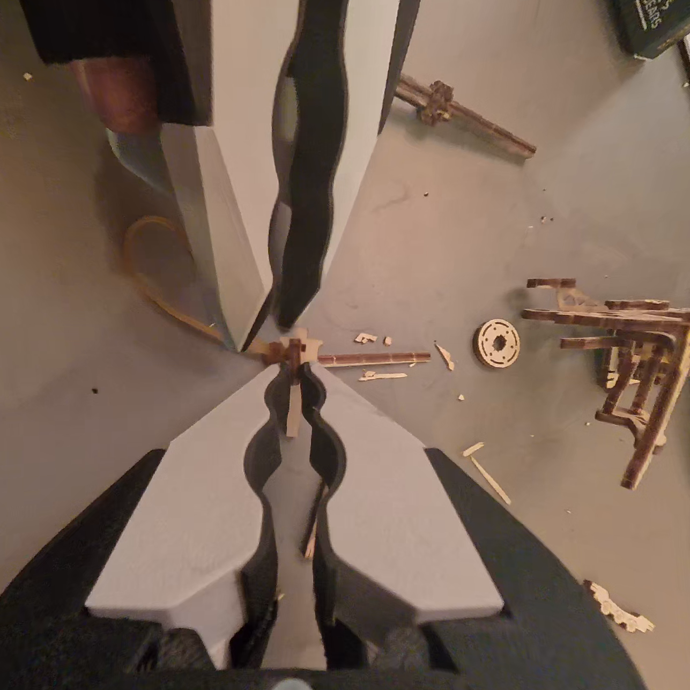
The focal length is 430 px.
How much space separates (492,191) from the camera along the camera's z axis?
21.2 centimetres

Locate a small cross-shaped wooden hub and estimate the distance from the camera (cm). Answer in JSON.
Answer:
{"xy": [292, 348], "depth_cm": 15.4}

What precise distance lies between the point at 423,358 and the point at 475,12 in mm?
160

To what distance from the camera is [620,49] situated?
25.6 centimetres

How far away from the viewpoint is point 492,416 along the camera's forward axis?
191 millimetres

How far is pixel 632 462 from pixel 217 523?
0.469ft

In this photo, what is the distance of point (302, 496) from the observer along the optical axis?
154mm

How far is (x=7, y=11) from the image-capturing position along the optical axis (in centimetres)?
15.0

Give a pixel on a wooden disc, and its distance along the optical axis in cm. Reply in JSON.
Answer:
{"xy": [498, 345], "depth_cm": 19.8}

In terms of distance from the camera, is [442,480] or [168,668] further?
[442,480]

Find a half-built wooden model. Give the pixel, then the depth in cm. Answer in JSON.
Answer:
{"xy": [640, 362], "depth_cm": 18.5}

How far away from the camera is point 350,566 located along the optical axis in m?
0.065

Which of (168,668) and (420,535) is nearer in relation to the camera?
(168,668)

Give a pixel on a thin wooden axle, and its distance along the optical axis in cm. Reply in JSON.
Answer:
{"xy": [372, 357], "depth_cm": 17.0}

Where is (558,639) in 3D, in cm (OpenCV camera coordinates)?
(3.0, 4.2, 5.8)

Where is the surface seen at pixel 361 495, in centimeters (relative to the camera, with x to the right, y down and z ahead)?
(0.3, 3.0, 8.0)

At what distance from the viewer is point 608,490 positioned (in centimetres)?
20.6

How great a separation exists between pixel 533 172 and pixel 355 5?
13.1 centimetres

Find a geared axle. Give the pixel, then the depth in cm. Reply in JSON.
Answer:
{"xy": [451, 109], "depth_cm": 19.8}

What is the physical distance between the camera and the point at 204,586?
0.059 metres

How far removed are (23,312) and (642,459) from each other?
209mm
